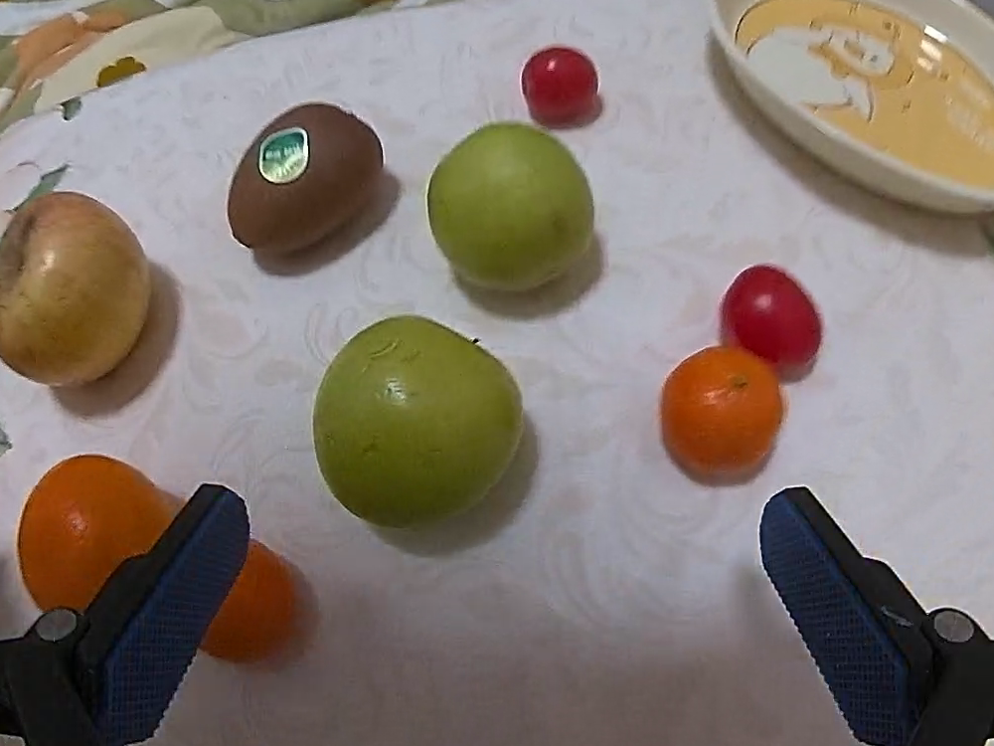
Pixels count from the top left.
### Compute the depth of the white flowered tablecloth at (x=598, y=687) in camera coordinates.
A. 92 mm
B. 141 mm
B

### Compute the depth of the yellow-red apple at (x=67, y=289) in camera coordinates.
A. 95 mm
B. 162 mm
B

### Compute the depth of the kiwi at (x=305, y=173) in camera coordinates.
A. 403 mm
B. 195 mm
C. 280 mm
B

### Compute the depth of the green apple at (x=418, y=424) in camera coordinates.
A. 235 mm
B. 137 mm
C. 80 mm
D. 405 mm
B

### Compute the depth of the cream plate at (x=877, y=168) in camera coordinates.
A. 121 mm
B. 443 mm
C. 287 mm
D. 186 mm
D

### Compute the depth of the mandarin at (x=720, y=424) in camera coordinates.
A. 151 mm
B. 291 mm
A

